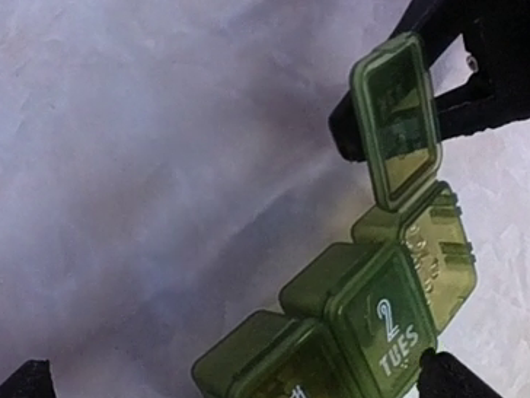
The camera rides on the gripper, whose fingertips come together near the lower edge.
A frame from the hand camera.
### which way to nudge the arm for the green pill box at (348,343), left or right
right

